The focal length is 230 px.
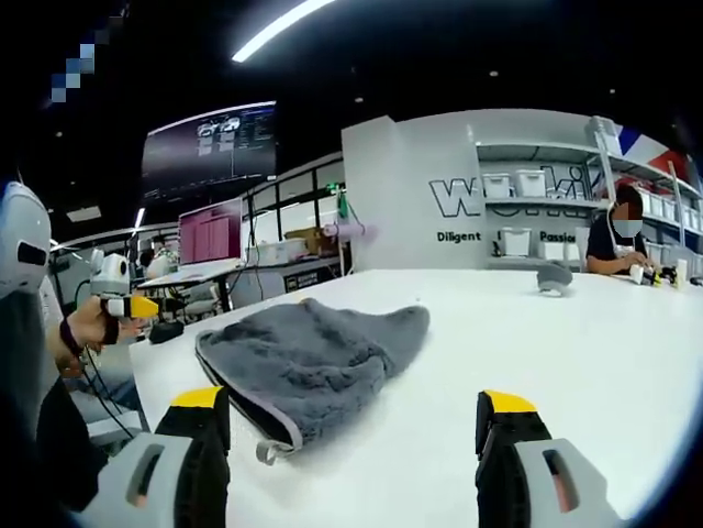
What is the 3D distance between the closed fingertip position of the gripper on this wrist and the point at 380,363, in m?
0.12

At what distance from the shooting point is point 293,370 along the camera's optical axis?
0.25 m

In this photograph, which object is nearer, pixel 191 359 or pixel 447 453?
pixel 447 453

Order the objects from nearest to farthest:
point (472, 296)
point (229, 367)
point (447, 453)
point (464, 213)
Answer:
point (447, 453), point (229, 367), point (472, 296), point (464, 213)

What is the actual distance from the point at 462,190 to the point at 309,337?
2.63 meters

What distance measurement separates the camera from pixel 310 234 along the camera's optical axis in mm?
2891

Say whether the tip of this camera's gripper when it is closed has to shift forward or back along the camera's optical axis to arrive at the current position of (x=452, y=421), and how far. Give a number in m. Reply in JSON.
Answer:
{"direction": "forward", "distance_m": 0.043}

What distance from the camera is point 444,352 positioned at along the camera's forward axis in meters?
0.31

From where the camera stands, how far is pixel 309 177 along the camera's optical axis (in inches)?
153.17

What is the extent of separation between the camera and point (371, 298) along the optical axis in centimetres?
65.1

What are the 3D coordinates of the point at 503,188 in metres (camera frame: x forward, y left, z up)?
(1.669, -1.366, 0.859)

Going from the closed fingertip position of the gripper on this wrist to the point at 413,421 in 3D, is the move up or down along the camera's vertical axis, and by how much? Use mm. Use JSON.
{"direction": "down", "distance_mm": 73}

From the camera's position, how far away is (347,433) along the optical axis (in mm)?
176

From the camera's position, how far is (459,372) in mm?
249

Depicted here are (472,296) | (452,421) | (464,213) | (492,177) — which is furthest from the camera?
(464,213)

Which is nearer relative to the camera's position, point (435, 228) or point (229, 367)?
point (229, 367)

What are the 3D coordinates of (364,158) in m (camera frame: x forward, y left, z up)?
(2.694, -0.133, 1.599)

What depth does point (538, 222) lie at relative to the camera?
1915 mm

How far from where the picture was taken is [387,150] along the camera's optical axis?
253.4cm

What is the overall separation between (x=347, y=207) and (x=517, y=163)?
2.08m

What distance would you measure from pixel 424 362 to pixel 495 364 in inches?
3.87

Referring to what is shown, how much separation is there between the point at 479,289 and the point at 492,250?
1978mm

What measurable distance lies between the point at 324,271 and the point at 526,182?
91.79 inches

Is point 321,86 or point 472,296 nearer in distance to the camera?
point 472,296

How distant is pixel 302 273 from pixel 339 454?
234.4 centimetres

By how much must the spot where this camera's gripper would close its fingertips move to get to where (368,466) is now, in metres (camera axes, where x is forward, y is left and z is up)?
(0.008, 0.000, -0.084)

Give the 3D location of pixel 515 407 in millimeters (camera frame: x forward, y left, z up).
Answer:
(71, -70, -54)
